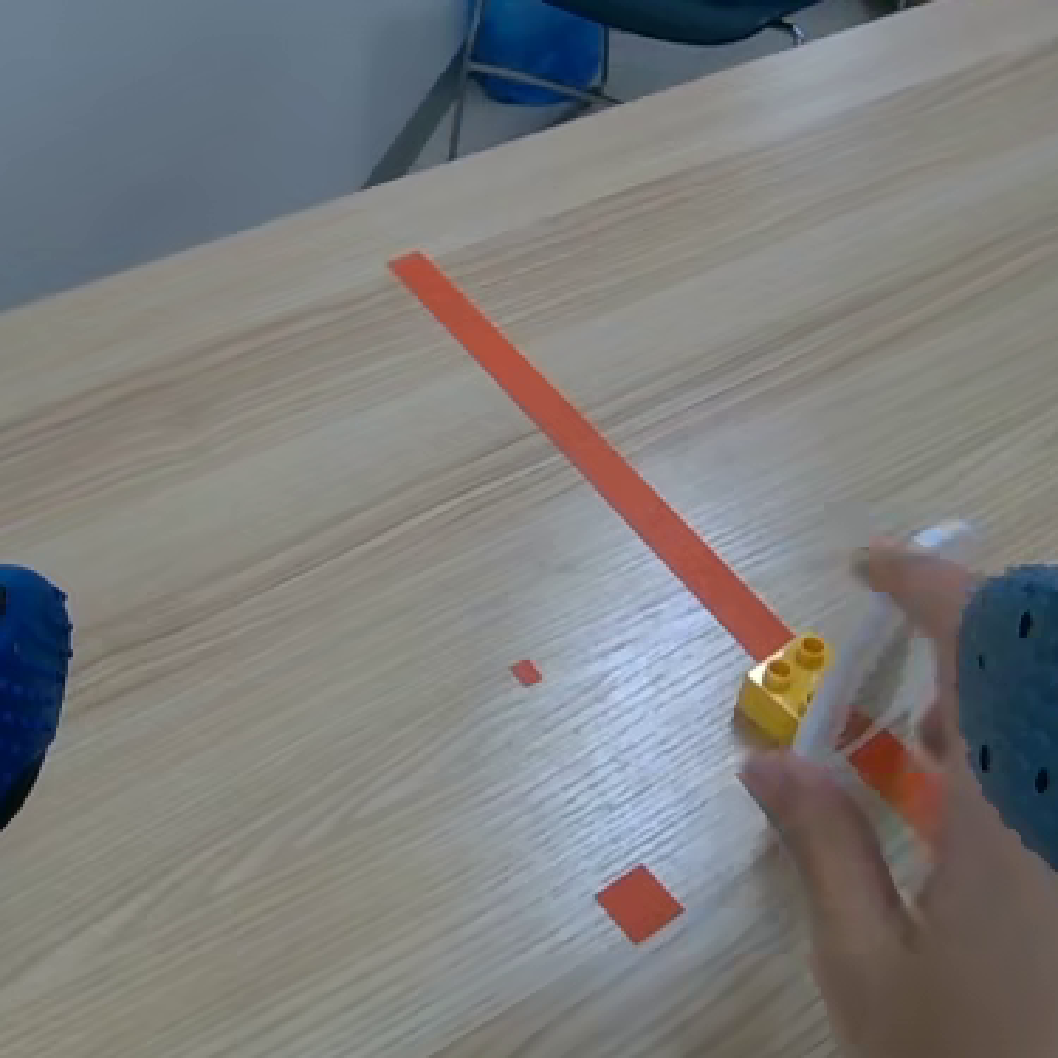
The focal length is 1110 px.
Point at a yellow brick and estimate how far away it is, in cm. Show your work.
Location: (785, 689)
Edge pixels: (756, 732), (807, 631)
Size in the image = √((807 − 756)² + (732 − 631)²) = 113 px
Actual size ≈ 4.0 cm
Depth = focal length × actual size / size in the image = 1110 × 4.0 / 113 = 39.3 cm
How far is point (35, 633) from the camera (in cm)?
10.6
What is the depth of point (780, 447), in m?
0.465
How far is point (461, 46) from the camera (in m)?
1.855
